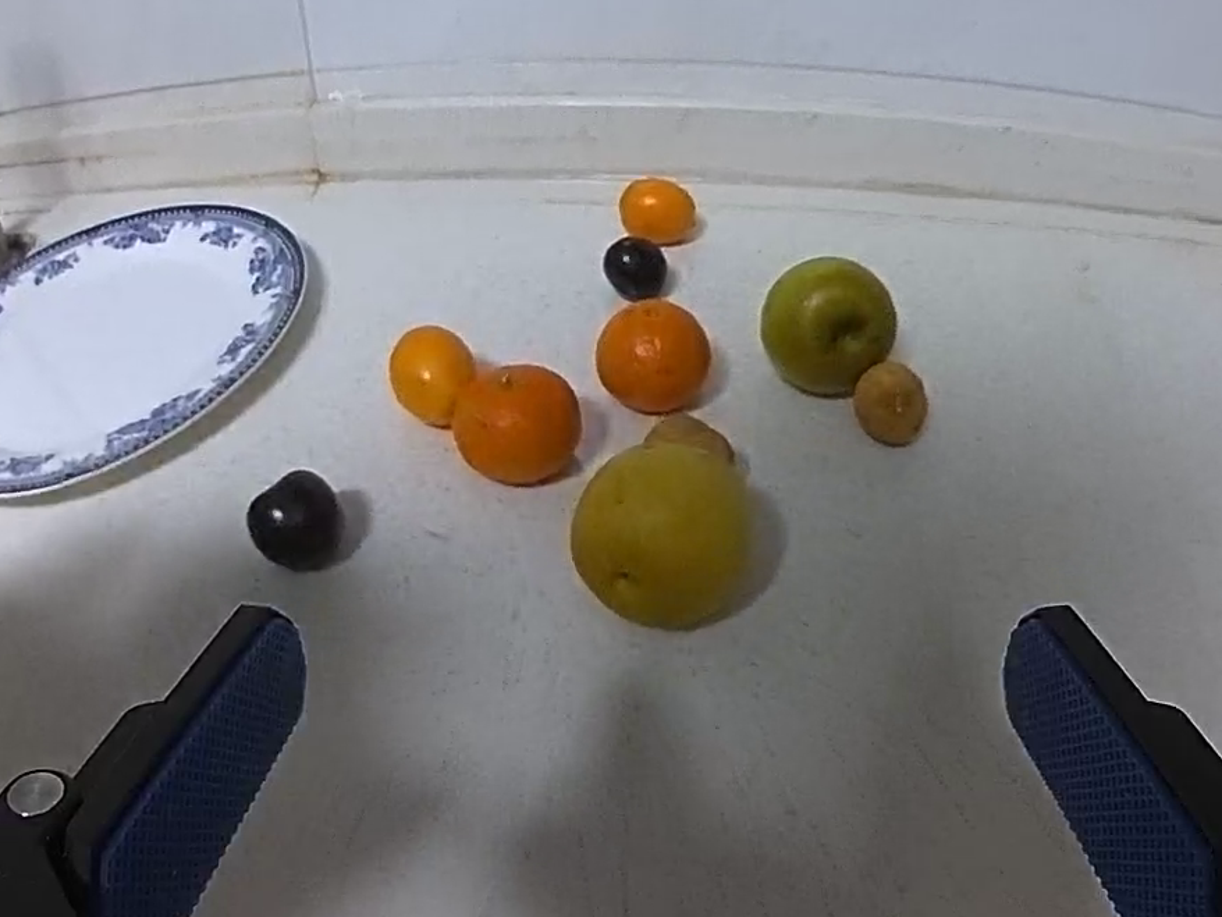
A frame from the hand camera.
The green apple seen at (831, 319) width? Approximately 4.8 centimeters
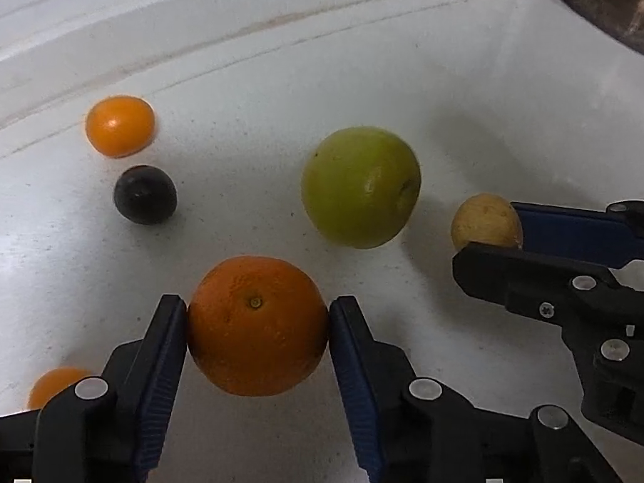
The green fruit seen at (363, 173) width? Approximately 4.5 centimeters
